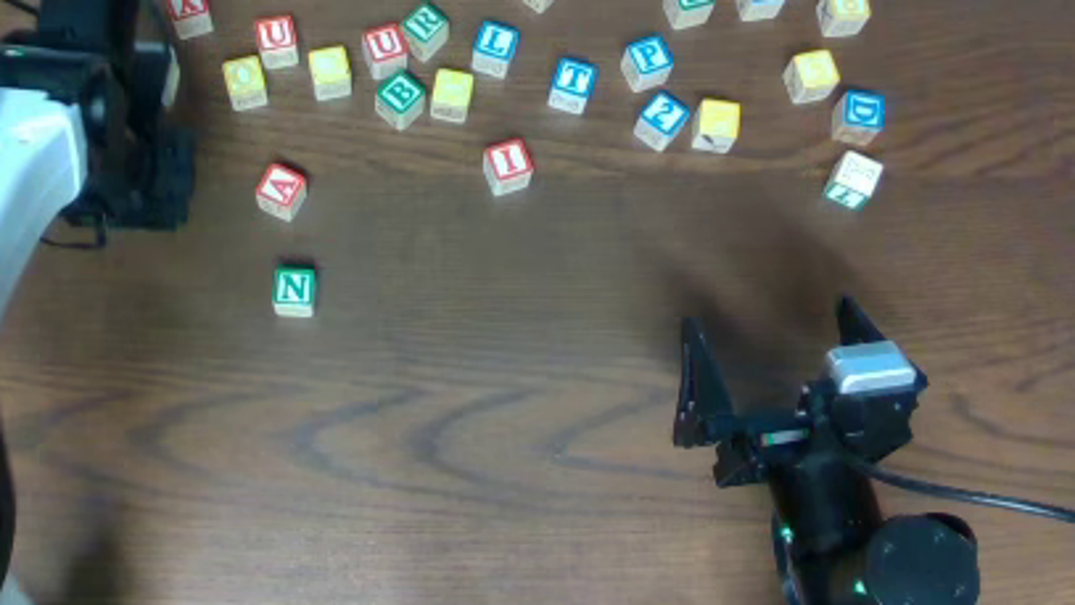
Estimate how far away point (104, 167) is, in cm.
71.1
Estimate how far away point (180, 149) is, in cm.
80.3
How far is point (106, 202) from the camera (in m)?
0.77
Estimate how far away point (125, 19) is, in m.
0.72
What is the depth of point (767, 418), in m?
0.70
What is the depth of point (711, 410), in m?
0.70
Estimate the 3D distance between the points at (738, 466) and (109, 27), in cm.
45.1
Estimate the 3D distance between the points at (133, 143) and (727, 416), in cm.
39.2
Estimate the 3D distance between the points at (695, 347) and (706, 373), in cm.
2.5
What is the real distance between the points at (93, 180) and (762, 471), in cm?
43.6
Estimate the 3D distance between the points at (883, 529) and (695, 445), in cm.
13.7
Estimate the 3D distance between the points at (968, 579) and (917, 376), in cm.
15.0
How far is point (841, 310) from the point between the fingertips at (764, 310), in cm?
4.9
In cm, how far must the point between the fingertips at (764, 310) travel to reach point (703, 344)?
5.8
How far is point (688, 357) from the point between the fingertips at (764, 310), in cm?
5.9
